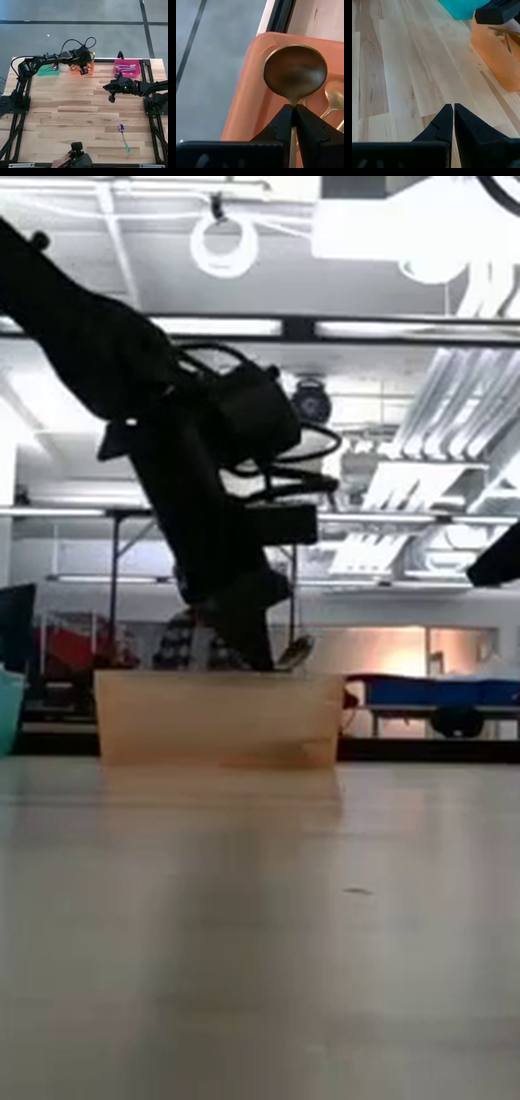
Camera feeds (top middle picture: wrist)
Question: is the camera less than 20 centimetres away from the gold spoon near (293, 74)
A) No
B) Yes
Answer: B)

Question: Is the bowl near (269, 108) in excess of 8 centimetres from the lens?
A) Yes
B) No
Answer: A)

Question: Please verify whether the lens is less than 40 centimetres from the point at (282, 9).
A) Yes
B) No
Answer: A)

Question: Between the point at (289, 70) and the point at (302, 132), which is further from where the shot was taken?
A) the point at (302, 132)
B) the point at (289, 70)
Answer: B)

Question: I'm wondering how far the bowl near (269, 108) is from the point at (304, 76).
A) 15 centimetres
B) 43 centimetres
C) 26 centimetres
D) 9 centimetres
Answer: D)

